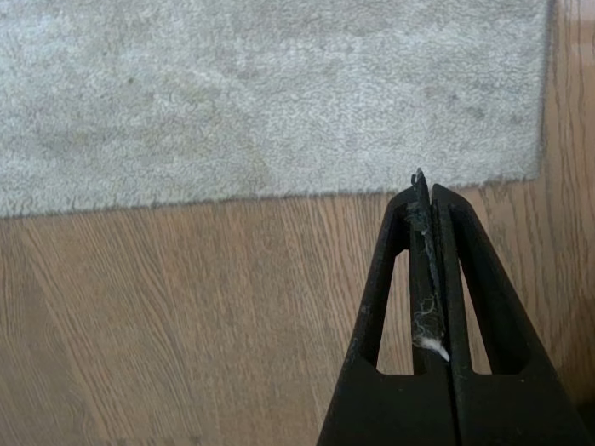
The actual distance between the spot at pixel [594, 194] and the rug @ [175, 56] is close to 38cm.
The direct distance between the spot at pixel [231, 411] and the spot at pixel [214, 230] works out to 22cm.
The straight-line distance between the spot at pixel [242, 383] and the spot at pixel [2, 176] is 30cm.
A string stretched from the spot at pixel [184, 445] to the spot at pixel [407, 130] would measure 44cm.
